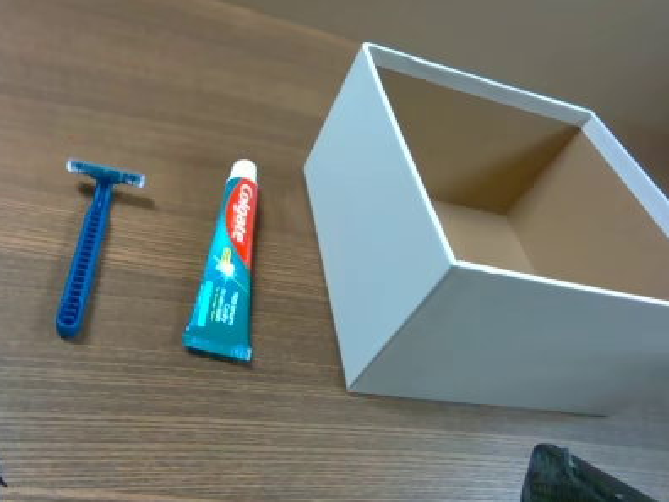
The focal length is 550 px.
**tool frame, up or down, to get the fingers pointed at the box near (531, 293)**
Down

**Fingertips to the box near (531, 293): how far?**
Around 179 millimeters

